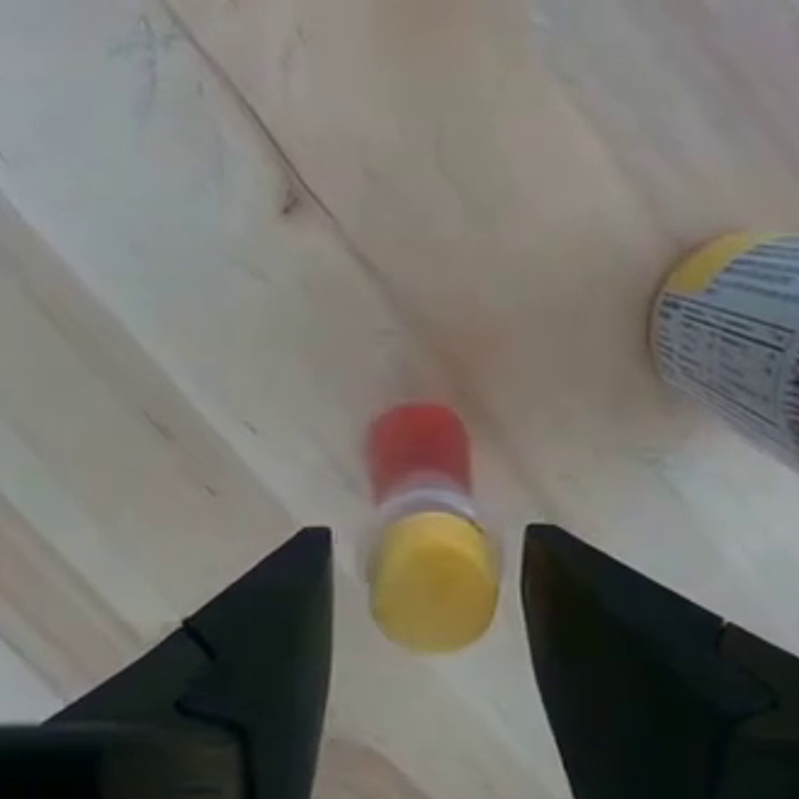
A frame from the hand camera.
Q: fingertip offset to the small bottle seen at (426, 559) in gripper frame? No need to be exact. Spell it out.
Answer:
Zero centimetres to the left, one centimetre up and one centimetre back.
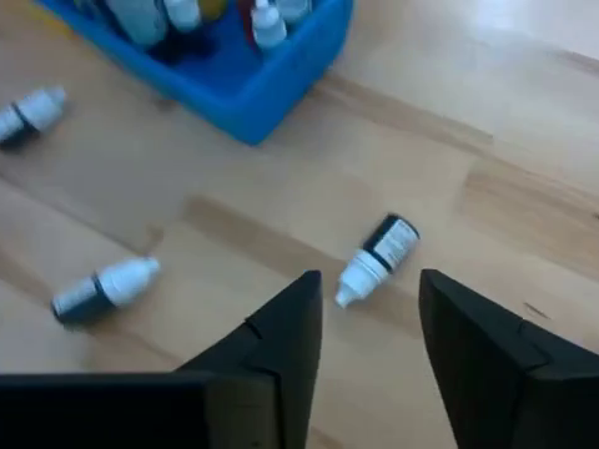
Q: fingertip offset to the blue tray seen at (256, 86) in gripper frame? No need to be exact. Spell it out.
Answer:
Five centimetres to the left, five centimetres up and nine centimetres forward.
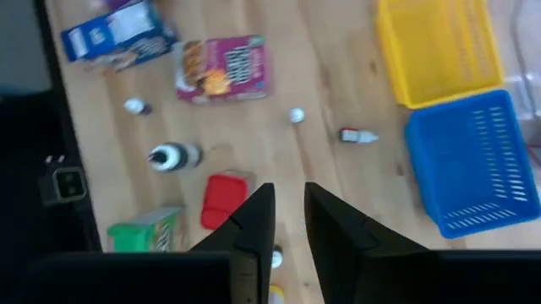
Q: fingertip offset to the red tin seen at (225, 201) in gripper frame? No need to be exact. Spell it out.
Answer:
Six centimetres to the left, ten centimetres down and seventeen centimetres forward.
